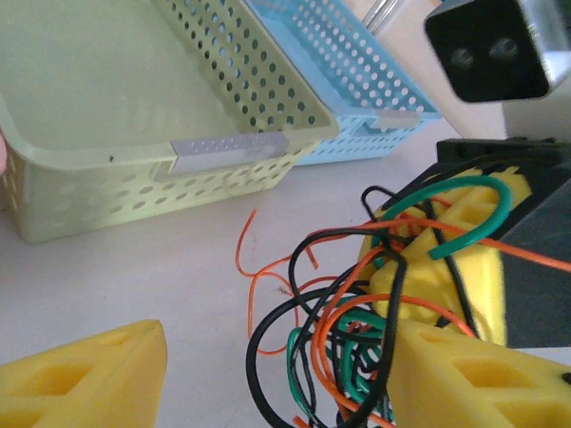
Q1. From which side should air be blown at the pale green basket located at (145, 99) to move it toward the photo's middle, right or left?
A1. Left.

Q2. Suppose the image were accidentally flipped top-to-bottom. On which side of centre would the pale green basket located at (145, 99) then be, right or left?
A2. Left.

